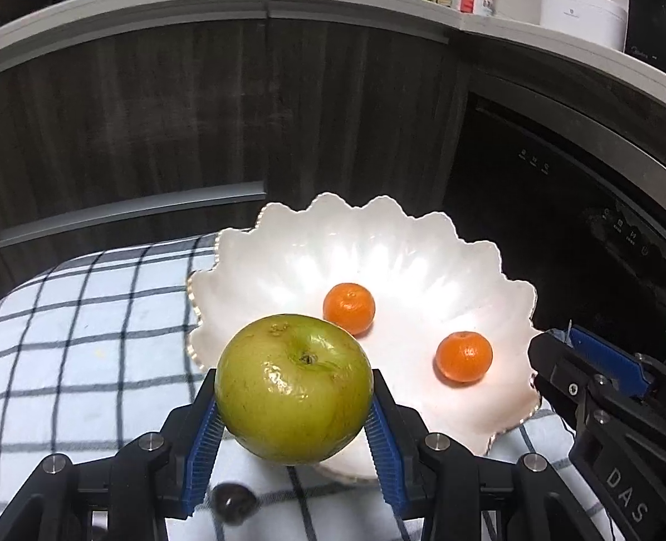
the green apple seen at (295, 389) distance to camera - 8.1cm.
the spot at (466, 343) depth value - 25.0cm.
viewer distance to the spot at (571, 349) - 12.2cm.
